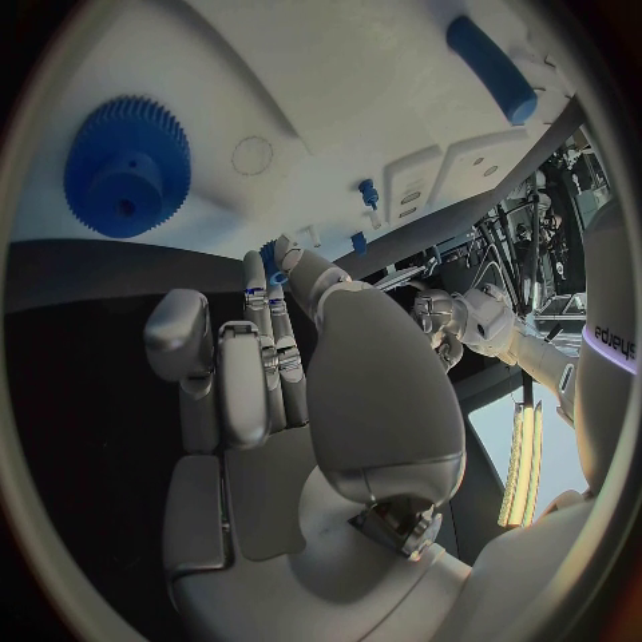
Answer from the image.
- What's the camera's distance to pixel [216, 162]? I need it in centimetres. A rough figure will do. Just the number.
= 7
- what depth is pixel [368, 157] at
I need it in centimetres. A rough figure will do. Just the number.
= 11
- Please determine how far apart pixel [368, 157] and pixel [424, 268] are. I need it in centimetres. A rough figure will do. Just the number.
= 152
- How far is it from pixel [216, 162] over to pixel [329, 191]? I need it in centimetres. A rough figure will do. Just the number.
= 9
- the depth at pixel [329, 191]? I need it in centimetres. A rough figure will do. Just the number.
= 14
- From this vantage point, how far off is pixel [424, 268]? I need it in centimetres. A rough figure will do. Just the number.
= 133
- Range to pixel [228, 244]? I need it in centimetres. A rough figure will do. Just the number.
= 14
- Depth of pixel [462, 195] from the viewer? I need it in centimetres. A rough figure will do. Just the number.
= 20
